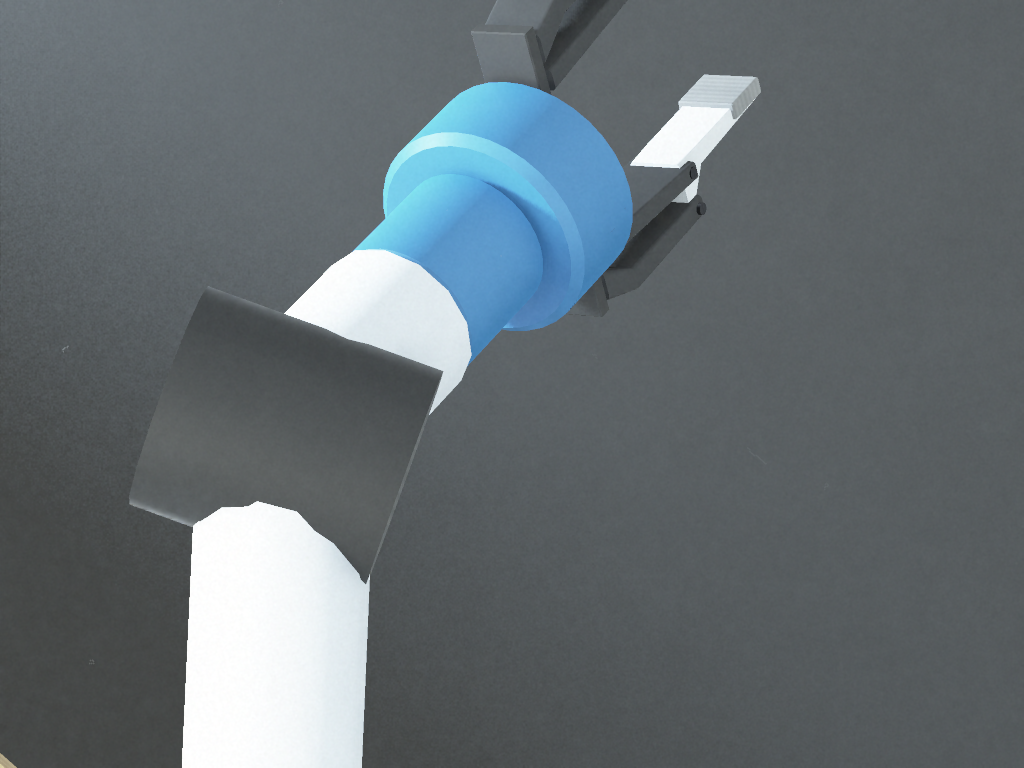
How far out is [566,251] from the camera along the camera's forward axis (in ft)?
5.158

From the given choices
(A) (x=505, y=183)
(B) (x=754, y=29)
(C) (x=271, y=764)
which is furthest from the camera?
(B) (x=754, y=29)

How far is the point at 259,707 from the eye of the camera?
1467 millimetres

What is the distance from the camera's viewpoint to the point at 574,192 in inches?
61.80

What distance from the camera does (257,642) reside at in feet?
4.820

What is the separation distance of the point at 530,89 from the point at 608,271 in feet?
0.274

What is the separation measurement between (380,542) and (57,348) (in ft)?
3.440

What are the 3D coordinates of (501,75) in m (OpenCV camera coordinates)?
(-0.004, -0.106, 1.600)

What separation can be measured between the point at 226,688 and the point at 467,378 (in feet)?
3.412

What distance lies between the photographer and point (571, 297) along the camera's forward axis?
158.6 cm

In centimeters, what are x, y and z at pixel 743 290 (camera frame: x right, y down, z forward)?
(12.4, -5.0, 250.4)

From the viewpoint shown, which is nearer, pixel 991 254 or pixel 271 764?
pixel 271 764

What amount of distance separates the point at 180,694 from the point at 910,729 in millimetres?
391

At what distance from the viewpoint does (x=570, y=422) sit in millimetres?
2504

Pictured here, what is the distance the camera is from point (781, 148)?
250.3 centimetres

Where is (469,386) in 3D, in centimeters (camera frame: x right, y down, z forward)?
(-2.3, 0.1, 250.4)

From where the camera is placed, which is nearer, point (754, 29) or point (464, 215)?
point (464, 215)

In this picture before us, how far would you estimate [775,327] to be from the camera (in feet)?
8.215

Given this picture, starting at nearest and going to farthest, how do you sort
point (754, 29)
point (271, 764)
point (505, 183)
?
point (271, 764)
point (505, 183)
point (754, 29)

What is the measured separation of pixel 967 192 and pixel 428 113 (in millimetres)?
292

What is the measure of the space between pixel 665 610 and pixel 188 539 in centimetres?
25.8

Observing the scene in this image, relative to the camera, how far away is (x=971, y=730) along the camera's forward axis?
8.220 ft
